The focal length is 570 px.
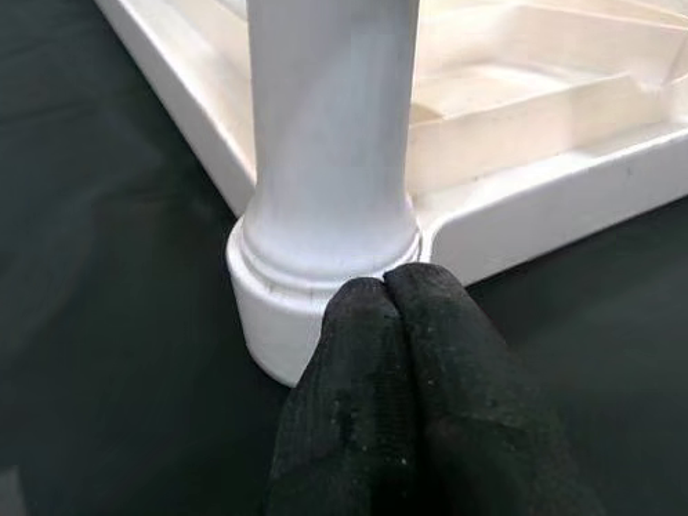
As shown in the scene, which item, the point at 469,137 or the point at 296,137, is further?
the point at 469,137

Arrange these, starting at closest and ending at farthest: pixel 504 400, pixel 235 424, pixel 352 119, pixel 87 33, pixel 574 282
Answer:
1. pixel 504 400
2. pixel 352 119
3. pixel 235 424
4. pixel 574 282
5. pixel 87 33

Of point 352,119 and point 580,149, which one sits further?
point 580,149

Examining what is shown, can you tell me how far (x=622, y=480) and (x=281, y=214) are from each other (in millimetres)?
101

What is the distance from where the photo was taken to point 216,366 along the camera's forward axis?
156 mm

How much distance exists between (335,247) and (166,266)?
0.09 m

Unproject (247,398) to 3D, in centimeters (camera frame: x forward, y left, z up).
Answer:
(14.8, 2.5, -3.6)

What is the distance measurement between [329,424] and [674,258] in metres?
0.18

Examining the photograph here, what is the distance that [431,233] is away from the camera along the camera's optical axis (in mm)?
145

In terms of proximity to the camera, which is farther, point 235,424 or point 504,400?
point 235,424

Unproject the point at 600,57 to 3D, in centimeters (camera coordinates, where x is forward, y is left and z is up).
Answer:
(28.1, -13.2, 10.4)

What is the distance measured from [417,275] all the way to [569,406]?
8.2 cm

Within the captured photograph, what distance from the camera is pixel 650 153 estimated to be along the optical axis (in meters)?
0.18

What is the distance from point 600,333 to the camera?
0.551 ft

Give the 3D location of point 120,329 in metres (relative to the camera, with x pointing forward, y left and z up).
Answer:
(0.165, 0.064, -0.020)

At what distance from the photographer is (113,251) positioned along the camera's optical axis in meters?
0.19

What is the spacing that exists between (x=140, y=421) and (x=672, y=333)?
0.504ft

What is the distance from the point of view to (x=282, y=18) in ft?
0.32

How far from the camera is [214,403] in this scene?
0.483ft

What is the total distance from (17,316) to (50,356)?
0.02 m

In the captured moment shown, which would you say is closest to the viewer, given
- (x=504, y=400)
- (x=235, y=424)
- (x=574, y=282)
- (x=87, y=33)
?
(x=504, y=400)

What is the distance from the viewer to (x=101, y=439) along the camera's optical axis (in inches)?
5.45

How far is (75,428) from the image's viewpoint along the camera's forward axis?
14.1cm
